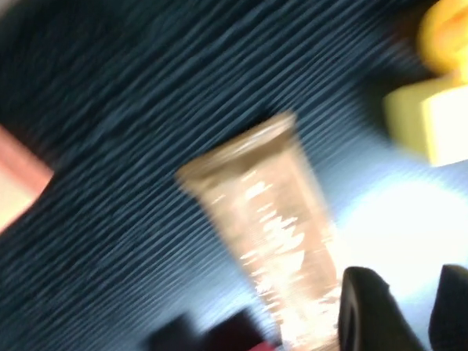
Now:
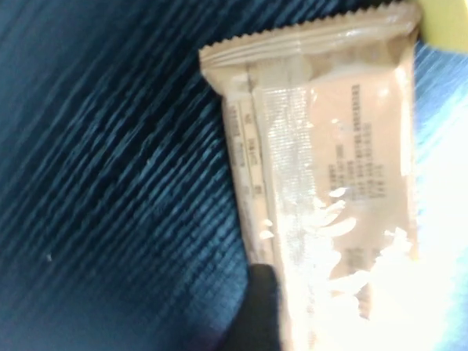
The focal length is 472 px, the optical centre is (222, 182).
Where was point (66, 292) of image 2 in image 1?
[128, 259]
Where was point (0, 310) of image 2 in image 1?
[76, 264]
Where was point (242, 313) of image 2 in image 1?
on the gripper
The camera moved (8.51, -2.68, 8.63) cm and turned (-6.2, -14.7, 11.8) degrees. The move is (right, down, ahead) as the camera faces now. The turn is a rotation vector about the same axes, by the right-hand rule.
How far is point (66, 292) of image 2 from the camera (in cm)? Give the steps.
Same point in image 1: (128, 259)
Lens distortion: small
Corrected for the turn = (128, 259) rotated by (6.2, 14.7, -11.8) degrees = (262, 211)
Shift in x = 262 - 66 = 196 px
Pixels from centre = 262 - 222 = 40 px
Depth = (focal length * move right - pixels from centre * move ahead) / shift = (472 * 8.51 - 40 * 8.63) / 196 = (4016.72 - 345.2) / 196 = 3671.52 / 196 = 18.7 cm
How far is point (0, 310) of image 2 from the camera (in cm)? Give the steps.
Same point in image 1: (76, 264)
Lens distortion: small
Corrected for the turn = (76, 264) rotated by (6.2, 14.7, -11.8) degrees = (215, 224)
Shift in x = 215 - 0 = 215 px
Pixels from centre = 215 - 222 = -7 px
Depth = (focal length * move right - pixels from centre * move ahead) / shift = (472 * 8.51 - (-7) * 8.63) / 215 = (4016.72 - (-60.41)) / 215 = 4077.13 / 215 = 19.0 cm
